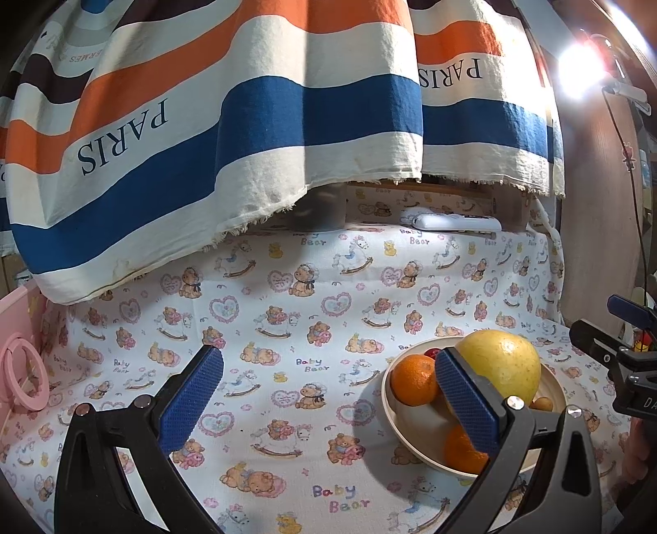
I need to know: is the spot at (241, 130) over 10 centimeters from the camera? Answer yes or no. -> Yes.
How much distance lies between the spot at (326, 148) and the spot at (406, 108), point to point (cm)? -> 9.0 centimeters.
Is the spot at (326, 148) nearer than 50 centimeters to the camera or not? Answer yes or no. -> Yes.
